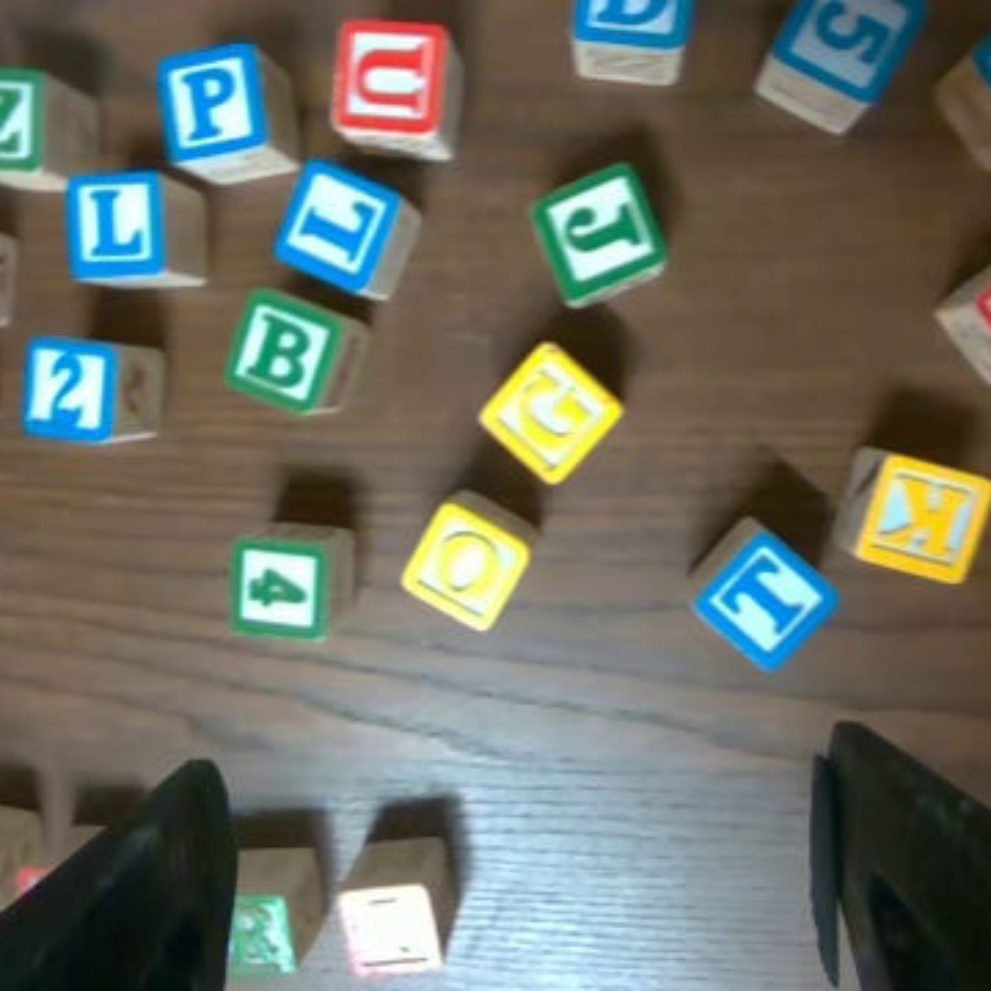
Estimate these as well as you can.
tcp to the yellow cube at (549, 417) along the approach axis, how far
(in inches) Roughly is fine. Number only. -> 7
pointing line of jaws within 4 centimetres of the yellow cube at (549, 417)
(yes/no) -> yes
